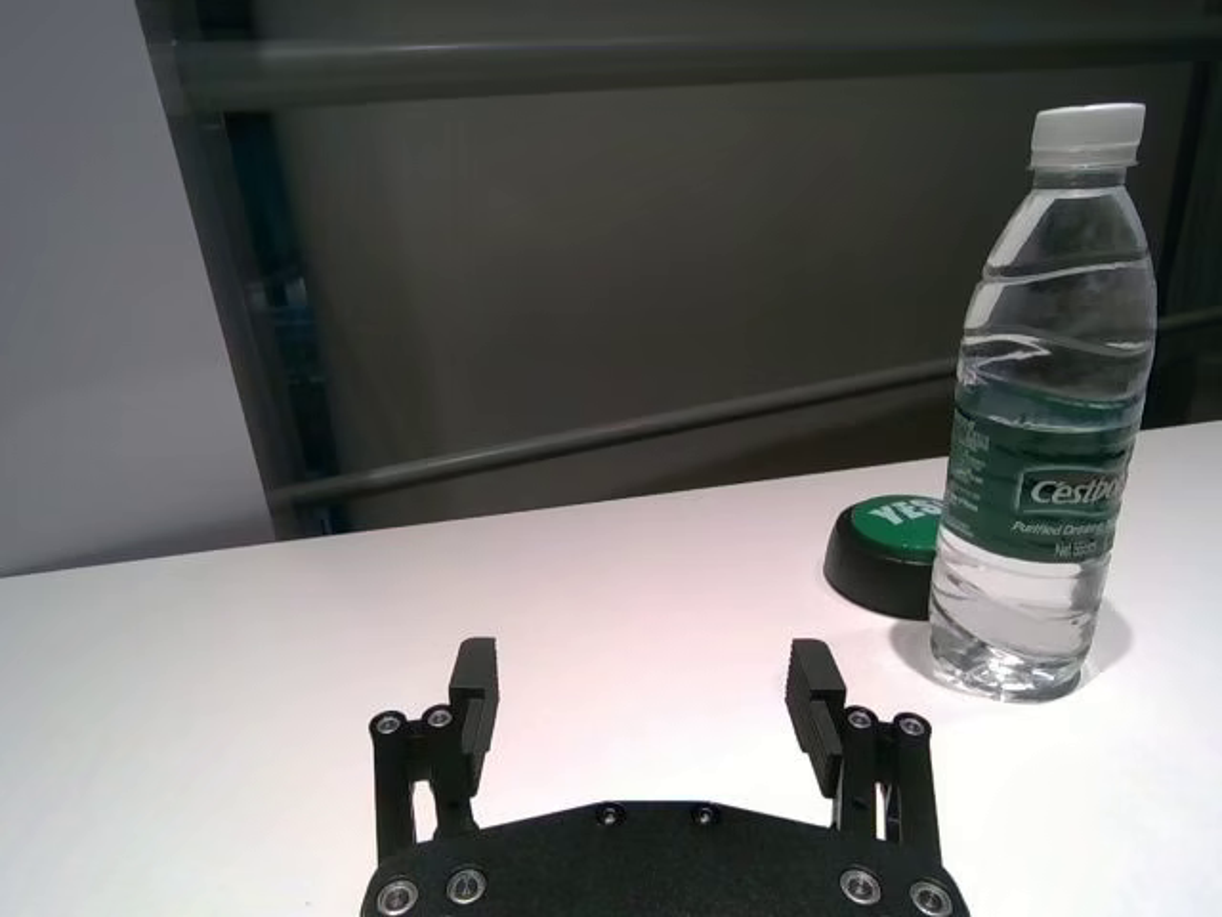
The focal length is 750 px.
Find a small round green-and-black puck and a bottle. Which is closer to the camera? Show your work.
Small round green-and-black puck: at (881, 545), depth ≈ 37.9 cm
Bottle: at (1058, 329), depth ≈ 25.7 cm
Comparison: 25.7 < 37.9
Answer: bottle
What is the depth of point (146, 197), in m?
0.460
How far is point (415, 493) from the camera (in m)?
0.939
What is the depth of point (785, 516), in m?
0.489
